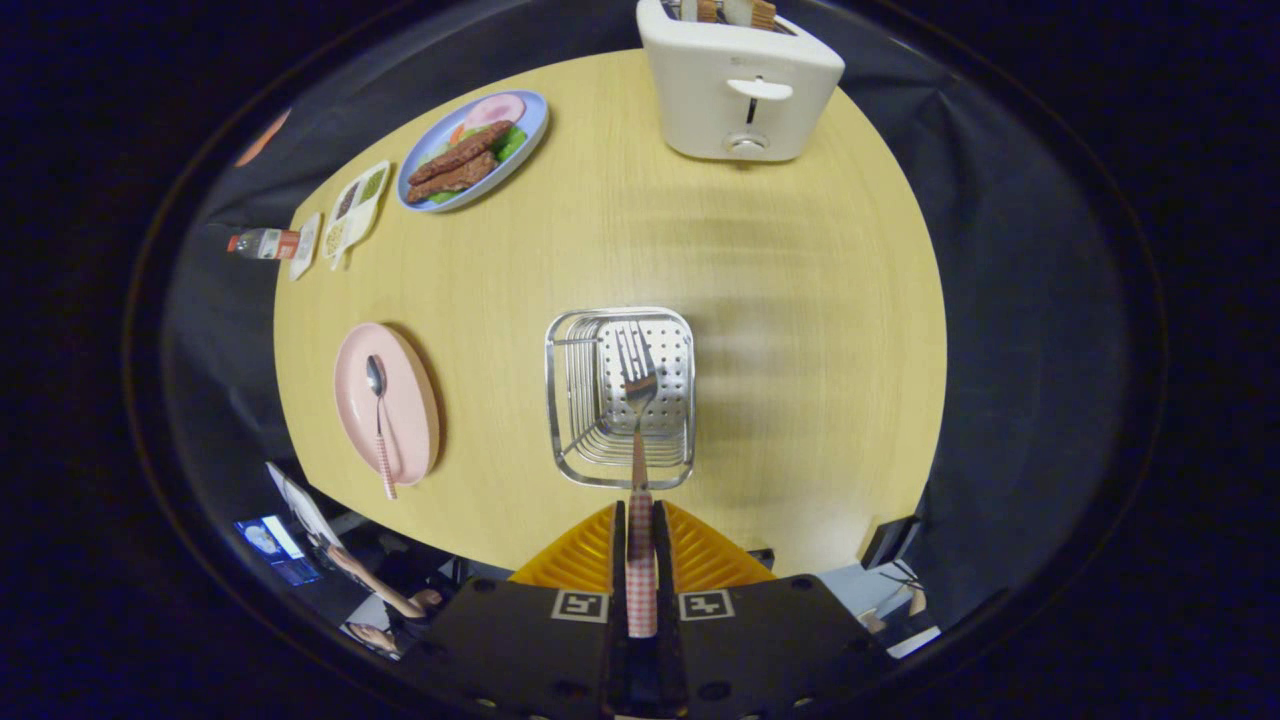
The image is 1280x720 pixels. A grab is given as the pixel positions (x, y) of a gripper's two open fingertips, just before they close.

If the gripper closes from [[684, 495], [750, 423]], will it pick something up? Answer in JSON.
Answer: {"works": false, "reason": "slips"}

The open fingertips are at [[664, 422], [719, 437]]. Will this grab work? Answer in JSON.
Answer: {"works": true}

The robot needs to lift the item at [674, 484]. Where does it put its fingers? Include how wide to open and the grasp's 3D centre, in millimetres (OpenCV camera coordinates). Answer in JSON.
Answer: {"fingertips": [[664, 436], [710, 451]], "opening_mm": 33, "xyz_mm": [26, 58, 205]}

